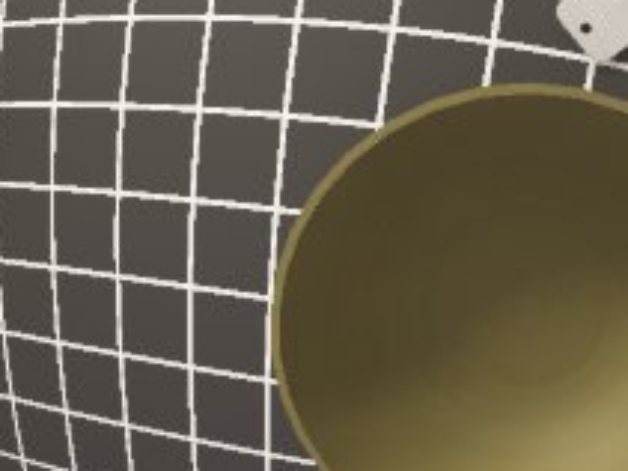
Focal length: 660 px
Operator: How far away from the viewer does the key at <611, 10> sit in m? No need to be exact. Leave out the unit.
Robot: 0.21
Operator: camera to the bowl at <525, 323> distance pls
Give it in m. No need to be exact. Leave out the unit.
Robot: 0.24
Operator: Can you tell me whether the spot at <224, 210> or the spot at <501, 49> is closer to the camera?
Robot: spot at <501, 49>
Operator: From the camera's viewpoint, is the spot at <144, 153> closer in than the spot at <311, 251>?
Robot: no
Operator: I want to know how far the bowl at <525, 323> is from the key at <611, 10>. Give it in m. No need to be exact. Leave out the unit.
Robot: 0.12
